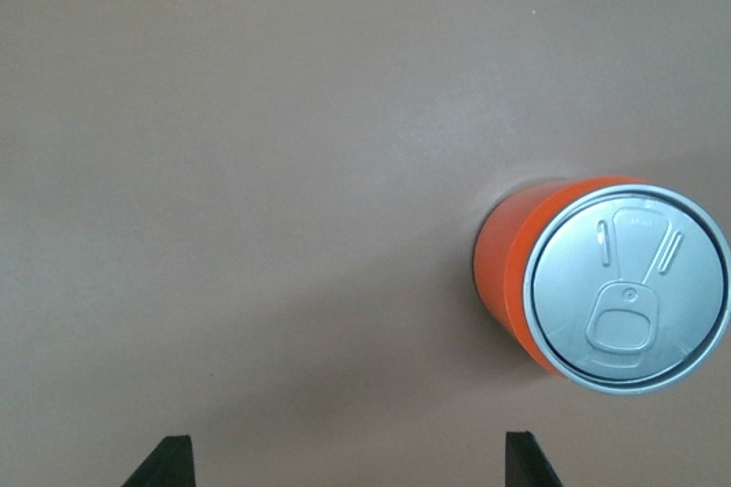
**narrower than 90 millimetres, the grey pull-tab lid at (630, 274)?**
no

